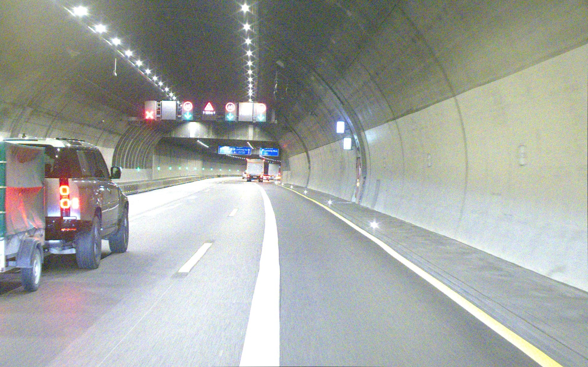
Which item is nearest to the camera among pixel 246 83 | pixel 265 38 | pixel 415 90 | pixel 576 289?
pixel 576 289

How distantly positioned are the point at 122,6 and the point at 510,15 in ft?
95.7

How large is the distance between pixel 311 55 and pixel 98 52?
13.9 meters

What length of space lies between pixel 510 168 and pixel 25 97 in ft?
114

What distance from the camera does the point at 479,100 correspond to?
20.2 metres

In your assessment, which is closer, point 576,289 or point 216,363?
point 216,363

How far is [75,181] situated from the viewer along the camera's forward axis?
14.2 meters

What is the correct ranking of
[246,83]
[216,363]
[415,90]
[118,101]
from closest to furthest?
[216,363] < [415,90] < [118,101] < [246,83]

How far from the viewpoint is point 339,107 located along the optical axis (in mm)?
50053

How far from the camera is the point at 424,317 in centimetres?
1112

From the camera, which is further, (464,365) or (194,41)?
(194,41)

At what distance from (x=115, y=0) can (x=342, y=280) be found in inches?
1105

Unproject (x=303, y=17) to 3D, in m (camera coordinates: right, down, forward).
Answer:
(0.38, -5.33, 34.63)

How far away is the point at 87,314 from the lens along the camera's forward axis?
1074cm

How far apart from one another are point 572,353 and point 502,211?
10263mm

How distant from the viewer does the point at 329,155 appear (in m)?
73.6

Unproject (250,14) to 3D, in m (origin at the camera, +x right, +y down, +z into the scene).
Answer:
(-1.59, -6.39, 40.70)

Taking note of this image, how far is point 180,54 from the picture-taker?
61.4 metres

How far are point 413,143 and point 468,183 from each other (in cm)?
858

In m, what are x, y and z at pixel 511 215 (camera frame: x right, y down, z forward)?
(3.76, 0.60, 18.01)

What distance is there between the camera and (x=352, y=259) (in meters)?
17.9

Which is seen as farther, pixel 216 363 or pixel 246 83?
pixel 246 83

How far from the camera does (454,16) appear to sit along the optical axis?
731 inches
